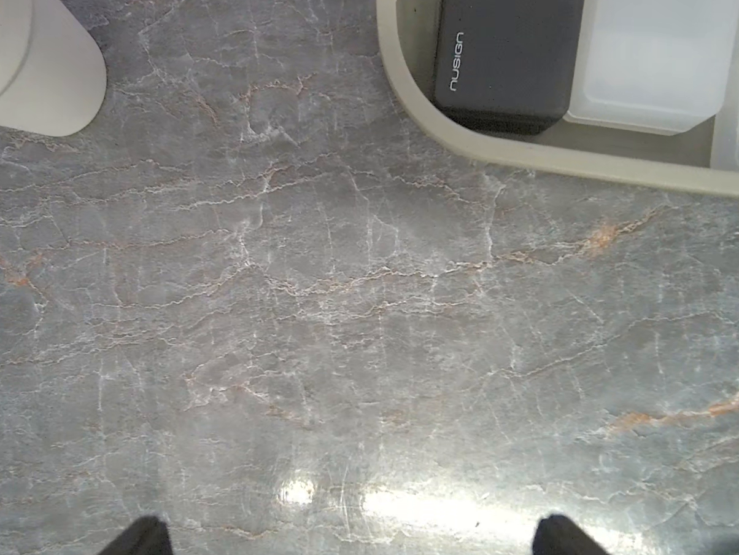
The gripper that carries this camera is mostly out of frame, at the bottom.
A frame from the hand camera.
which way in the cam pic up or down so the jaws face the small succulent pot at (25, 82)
up

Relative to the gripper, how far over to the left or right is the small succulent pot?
left by 15.7cm

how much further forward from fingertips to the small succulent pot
16.6cm

